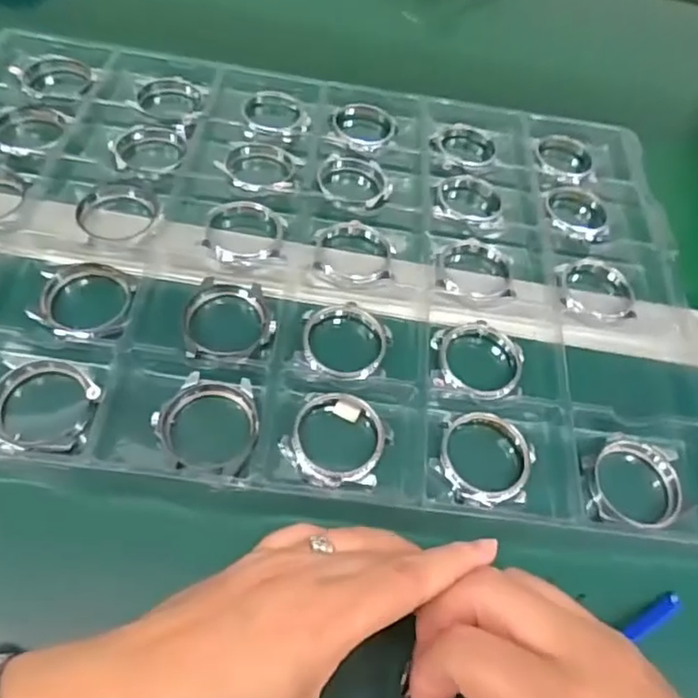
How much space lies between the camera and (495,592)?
21.3cm

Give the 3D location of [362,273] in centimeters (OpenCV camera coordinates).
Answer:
(0.8, -4.4, 35.3)

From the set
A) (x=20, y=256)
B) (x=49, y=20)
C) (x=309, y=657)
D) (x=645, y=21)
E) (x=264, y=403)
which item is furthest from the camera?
(x=645, y=21)

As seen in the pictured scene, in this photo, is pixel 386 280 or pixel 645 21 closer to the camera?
pixel 386 280

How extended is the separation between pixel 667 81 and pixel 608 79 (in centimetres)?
7.2

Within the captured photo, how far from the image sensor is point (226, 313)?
0.32 metres

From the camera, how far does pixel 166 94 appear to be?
424mm

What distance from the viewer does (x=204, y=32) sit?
666 millimetres

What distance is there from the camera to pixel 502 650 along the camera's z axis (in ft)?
0.63

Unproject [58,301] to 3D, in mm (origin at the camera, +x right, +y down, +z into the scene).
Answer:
(-150, -25, 314)

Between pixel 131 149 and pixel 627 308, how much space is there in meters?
0.32

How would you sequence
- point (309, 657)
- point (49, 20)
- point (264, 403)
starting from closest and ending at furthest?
point (309, 657), point (264, 403), point (49, 20)

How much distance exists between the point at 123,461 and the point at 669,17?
748 mm

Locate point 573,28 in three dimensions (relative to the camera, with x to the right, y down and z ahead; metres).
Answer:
(0.278, -0.396, 0.753)

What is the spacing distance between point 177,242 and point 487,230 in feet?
0.64

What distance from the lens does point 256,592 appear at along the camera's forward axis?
20.5 centimetres

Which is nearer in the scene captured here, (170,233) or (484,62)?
(170,233)

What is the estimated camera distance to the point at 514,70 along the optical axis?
81.1 centimetres

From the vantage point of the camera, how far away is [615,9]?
718 millimetres

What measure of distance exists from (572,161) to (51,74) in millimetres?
372

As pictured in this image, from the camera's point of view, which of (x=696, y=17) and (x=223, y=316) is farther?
(x=696, y=17)

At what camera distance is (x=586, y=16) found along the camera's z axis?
73.8 centimetres

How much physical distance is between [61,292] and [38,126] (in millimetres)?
145
